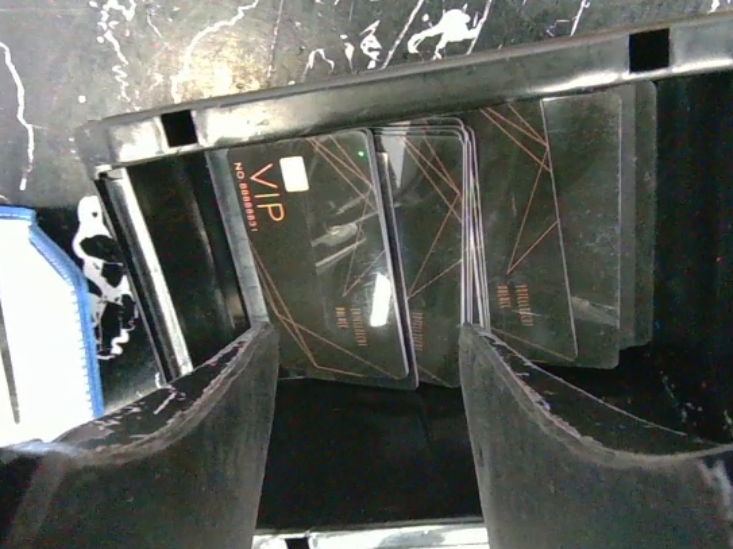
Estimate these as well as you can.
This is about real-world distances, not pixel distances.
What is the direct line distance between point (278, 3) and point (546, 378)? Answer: around 14.0 cm
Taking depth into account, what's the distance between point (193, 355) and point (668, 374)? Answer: around 14.9 cm
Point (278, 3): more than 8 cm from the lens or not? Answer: yes
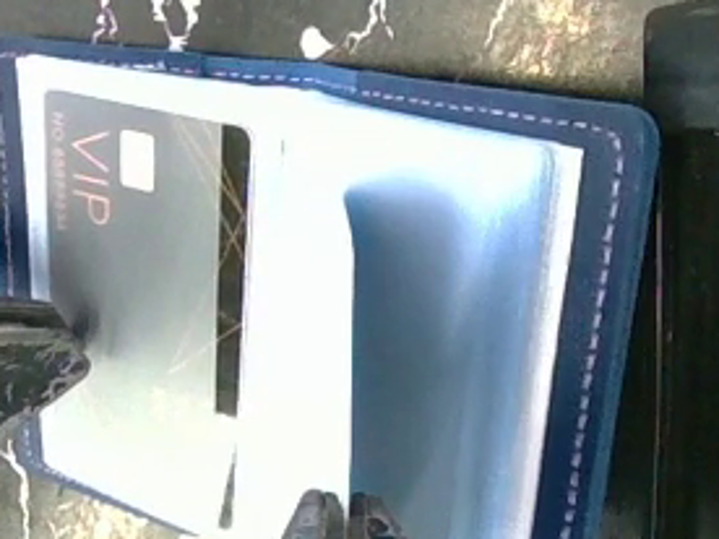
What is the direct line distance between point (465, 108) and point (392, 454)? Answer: around 5.5 cm
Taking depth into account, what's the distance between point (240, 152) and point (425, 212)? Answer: around 4.5 cm
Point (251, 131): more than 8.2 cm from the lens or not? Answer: yes
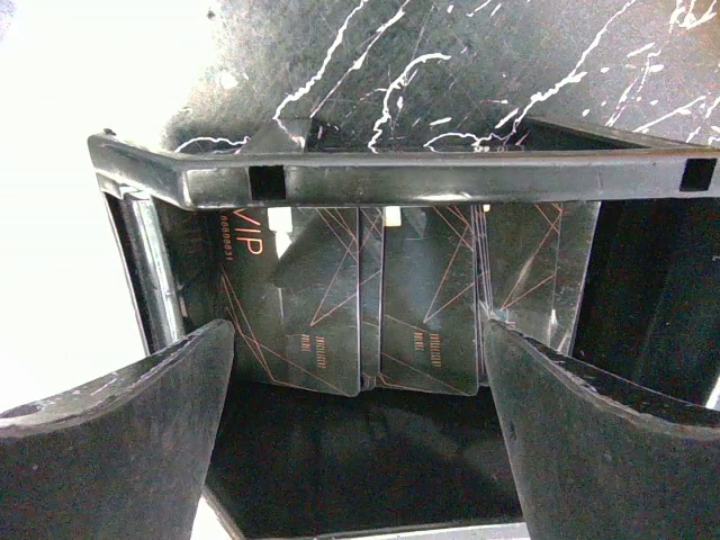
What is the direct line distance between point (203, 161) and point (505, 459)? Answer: around 13.7 cm
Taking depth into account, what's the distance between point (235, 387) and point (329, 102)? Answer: around 12.2 cm
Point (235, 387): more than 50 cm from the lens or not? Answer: no
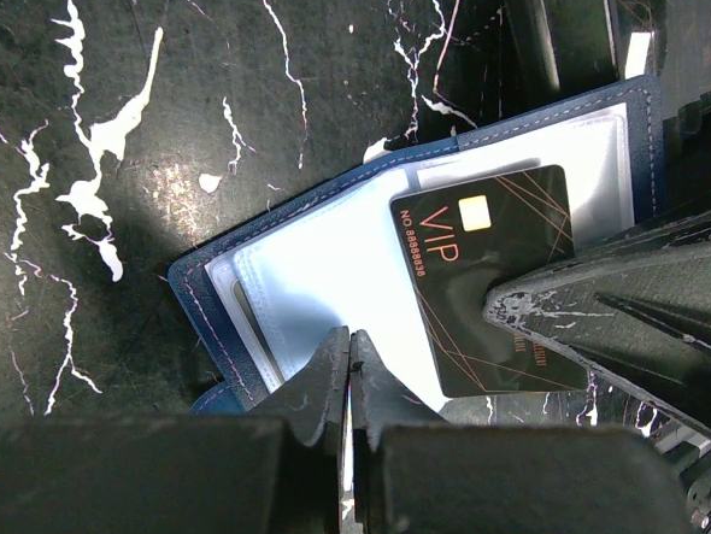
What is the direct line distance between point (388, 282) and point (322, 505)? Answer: around 10.8 cm
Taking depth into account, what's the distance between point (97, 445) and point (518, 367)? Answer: around 15.5 cm
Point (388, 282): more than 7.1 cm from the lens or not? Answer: yes
